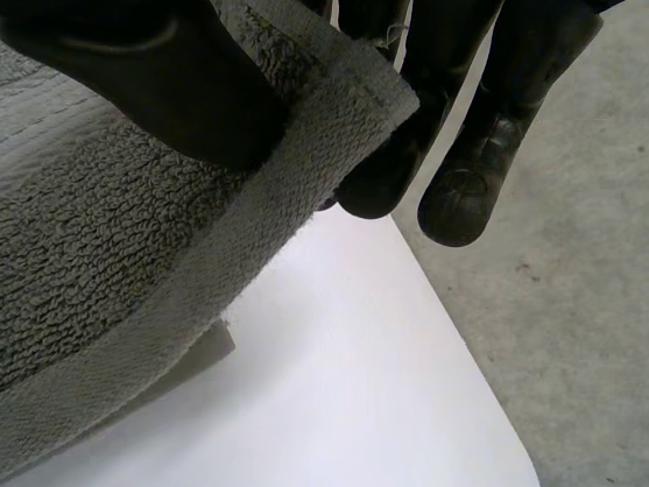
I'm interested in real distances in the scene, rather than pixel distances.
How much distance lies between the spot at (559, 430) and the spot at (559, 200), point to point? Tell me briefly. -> Estimated: 0.264m.
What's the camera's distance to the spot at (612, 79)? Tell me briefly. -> It's about 0.470m away.
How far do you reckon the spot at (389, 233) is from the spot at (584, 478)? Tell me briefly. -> They're about 0.356m apart.
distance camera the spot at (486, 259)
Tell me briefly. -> About 0.548m.
